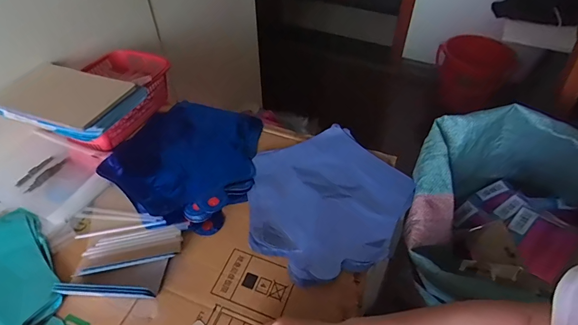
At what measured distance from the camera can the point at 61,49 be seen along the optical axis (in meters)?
0.69

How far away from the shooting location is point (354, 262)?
473mm

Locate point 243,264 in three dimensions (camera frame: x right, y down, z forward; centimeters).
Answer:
(-5.9, 13.2, 47.9)

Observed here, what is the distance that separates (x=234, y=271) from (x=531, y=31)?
7.062ft

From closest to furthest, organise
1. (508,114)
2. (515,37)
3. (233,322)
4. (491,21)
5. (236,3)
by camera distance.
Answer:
(233,322) → (508,114) → (236,3) → (515,37) → (491,21)

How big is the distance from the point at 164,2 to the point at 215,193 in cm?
111.6

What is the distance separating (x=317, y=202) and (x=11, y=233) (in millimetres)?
422

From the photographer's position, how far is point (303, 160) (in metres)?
0.60

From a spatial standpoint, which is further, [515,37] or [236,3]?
[515,37]

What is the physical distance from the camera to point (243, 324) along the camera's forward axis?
428 mm

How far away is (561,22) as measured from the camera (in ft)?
6.65

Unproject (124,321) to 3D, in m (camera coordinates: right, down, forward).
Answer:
(-0.189, 0.183, 0.426)

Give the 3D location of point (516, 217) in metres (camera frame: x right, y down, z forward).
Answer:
(0.405, 0.098, 0.660)

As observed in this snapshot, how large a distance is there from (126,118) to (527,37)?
209.7cm

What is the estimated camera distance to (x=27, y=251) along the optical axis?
48.2 cm

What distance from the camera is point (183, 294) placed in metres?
0.45

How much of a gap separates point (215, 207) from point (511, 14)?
245.5 cm

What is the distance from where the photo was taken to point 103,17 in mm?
734

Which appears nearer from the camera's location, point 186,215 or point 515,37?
point 186,215

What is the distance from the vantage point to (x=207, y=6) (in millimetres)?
1359

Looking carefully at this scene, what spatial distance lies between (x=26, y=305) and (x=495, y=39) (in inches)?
109.94

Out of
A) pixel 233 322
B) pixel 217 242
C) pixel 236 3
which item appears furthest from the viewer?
pixel 236 3

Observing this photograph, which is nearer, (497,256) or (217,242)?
(217,242)
